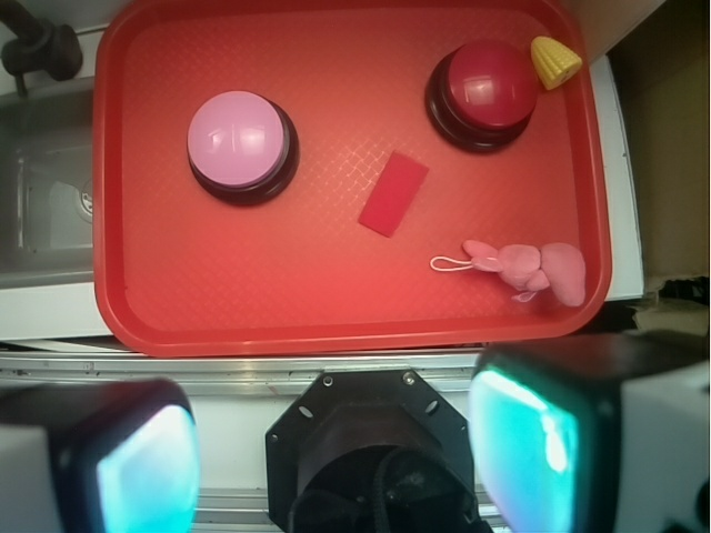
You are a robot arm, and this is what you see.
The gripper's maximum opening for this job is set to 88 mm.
Prompt: Along the viewing direction, how far away is the red tray at (144, 322)? A rough figure will do. Don't use digits.
Response: twenty-nine centimetres

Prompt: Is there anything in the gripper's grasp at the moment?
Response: No, nothing

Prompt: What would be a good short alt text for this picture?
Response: A gripper faces a red tray with two domed buttons, a pink plush toy and a few small items beside a sink.

Prompt: How far away from the viewer does the surface at (486, 255) sit? A rough figure will do. Don't use digits.
Response: twenty-eight centimetres

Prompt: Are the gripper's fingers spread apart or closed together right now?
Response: Open, spread apart

Prompt: I want to know how far the pink button at (238, 140) is from the camera. A rough figure will do. Don't use digits.
Response: twenty-seven centimetres

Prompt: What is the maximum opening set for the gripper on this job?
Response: The maximum opening is set to 88 mm.

